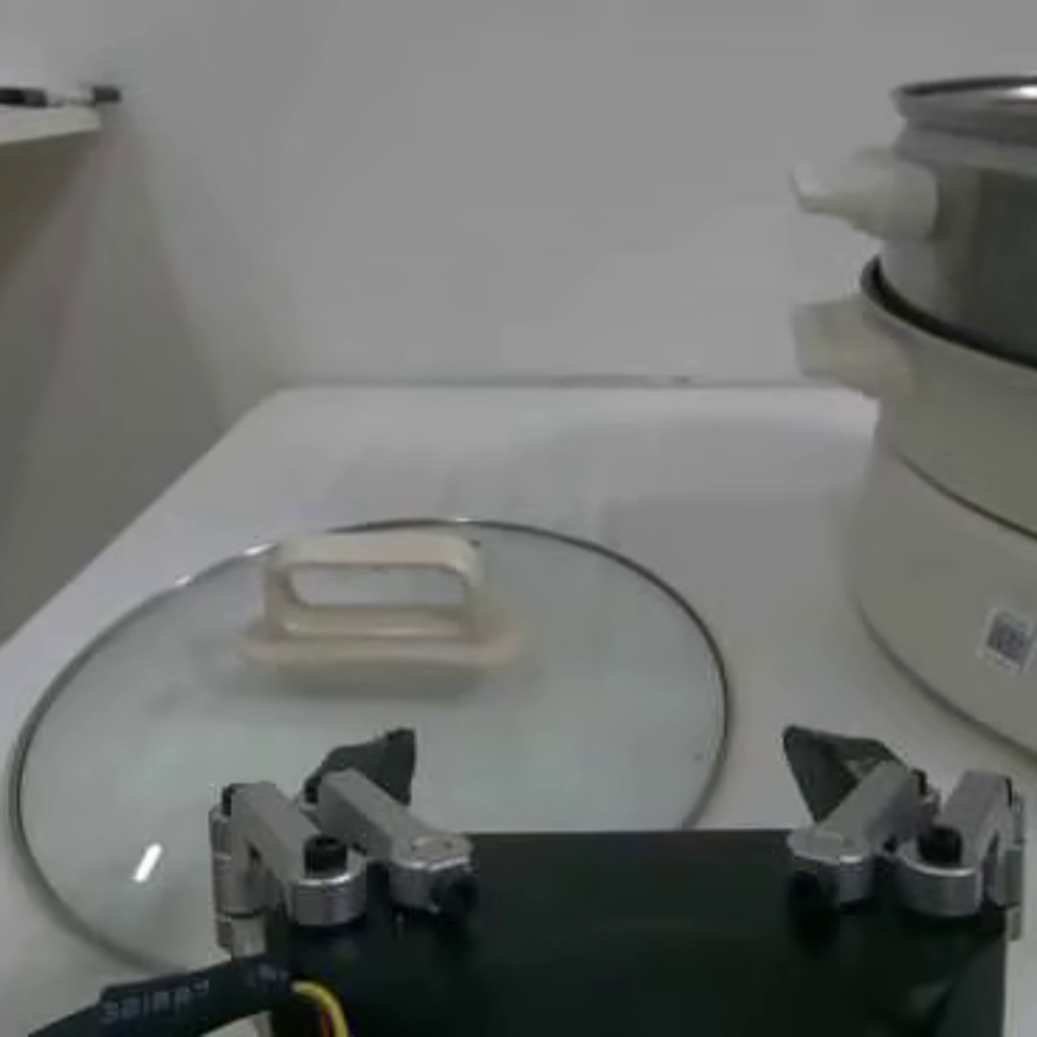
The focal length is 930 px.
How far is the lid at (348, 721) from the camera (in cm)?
37.0
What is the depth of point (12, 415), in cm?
76.5
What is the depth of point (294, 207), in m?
0.68
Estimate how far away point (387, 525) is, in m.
0.53
